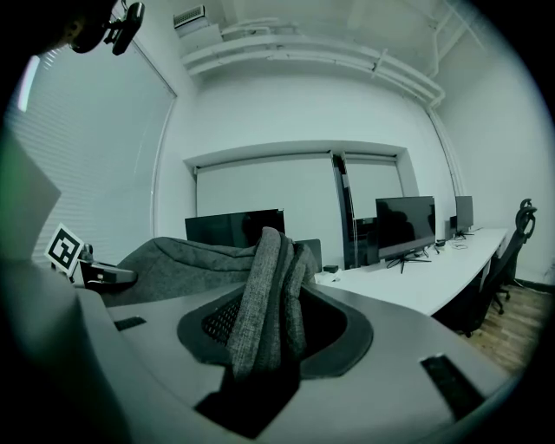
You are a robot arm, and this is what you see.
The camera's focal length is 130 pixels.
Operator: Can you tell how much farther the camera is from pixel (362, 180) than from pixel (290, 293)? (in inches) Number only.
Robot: 39.3
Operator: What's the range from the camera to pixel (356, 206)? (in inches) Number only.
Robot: 42.3
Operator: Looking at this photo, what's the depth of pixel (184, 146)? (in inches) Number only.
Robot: 37.7
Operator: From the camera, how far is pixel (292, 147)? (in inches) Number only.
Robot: 39.6
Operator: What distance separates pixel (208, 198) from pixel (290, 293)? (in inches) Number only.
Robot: 47.1
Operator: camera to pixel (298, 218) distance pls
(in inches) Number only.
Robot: 41.1
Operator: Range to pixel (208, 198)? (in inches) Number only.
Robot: 42.6
